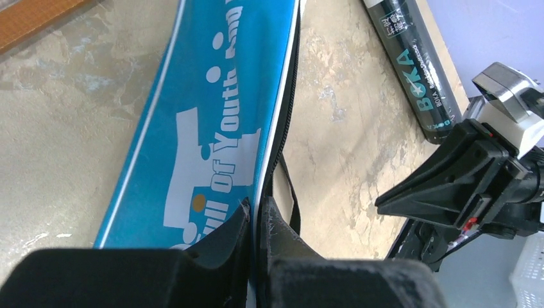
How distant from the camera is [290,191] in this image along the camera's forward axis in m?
0.36

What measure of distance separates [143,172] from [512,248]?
91.7 centimetres

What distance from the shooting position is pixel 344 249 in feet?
1.37

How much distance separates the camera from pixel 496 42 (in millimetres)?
552

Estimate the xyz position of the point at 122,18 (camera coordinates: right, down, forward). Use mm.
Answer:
(-148, -133, 263)

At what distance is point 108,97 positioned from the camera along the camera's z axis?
0.841 ft

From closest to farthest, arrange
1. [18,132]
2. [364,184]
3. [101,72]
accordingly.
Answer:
1. [18,132]
2. [101,72]
3. [364,184]

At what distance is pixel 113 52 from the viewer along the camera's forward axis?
0.26 metres

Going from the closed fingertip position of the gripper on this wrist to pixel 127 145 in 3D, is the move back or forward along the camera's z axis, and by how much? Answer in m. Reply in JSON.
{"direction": "forward", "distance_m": 0.117}

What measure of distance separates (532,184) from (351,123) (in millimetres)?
225

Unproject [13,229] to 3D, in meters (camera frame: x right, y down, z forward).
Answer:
(-0.212, 0.059, 0.220)

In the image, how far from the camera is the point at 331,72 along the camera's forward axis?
406 millimetres

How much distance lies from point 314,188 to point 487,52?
51.0 centimetres

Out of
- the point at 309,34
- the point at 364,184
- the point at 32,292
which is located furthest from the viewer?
the point at 364,184

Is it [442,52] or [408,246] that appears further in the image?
[442,52]

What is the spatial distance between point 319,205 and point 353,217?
0.245ft

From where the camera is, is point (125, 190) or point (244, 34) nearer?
point (244, 34)

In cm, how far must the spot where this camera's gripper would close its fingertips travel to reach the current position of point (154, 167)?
12.8

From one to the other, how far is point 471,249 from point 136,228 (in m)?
0.69

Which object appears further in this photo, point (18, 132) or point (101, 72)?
point (101, 72)

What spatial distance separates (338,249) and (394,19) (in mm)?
360

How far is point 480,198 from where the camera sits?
0.844ft

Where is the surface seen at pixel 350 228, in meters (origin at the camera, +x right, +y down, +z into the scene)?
(0.115, 0.110, 0.424)

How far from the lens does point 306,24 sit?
383 millimetres

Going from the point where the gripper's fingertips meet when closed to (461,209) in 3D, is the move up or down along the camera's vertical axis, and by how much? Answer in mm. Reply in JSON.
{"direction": "down", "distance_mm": 28}

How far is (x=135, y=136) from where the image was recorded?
265 millimetres

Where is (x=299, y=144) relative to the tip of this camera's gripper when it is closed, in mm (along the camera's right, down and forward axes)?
(39, -42, 226)
